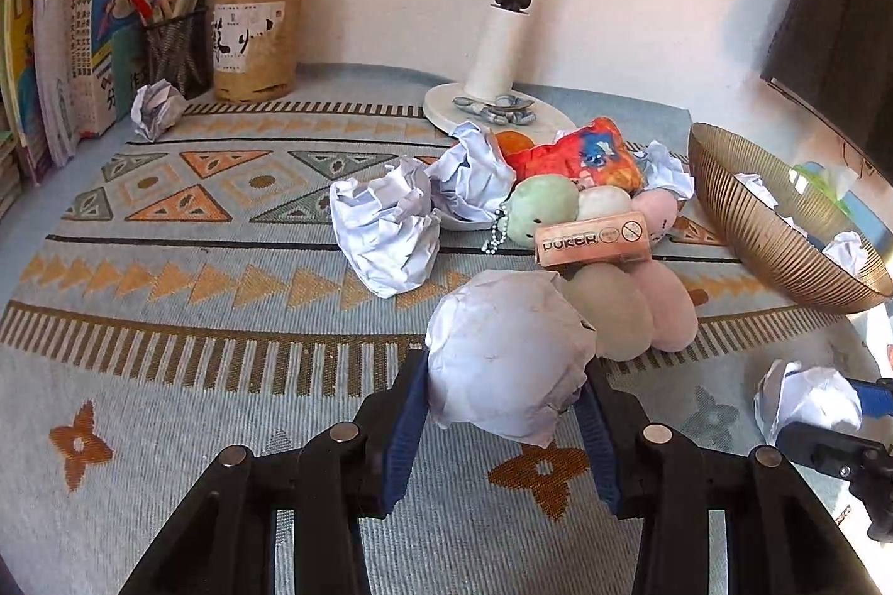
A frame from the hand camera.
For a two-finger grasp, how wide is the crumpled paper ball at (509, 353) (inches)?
About 1.8 in, judging by the image.
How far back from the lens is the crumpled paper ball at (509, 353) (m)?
Somewhere near 0.096 m.
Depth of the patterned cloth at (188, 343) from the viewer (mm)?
Approximately 129 mm.
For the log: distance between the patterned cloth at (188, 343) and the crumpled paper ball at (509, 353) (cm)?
I'd say 14.5 cm.
